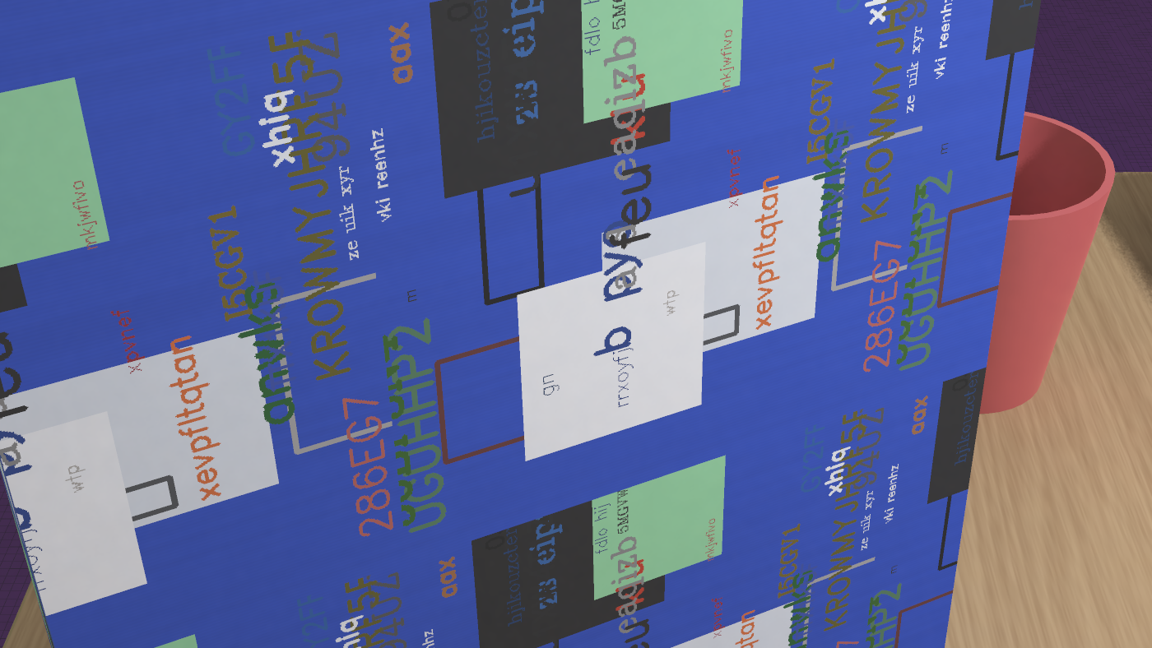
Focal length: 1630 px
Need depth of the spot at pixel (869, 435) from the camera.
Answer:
Estimated at 33.2 cm.
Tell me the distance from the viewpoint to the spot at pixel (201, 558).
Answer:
About 27.2 cm.
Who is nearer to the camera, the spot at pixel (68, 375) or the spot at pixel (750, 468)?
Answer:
Looks like the spot at pixel (68, 375).
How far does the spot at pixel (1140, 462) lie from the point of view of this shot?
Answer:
That's 56.6 cm.
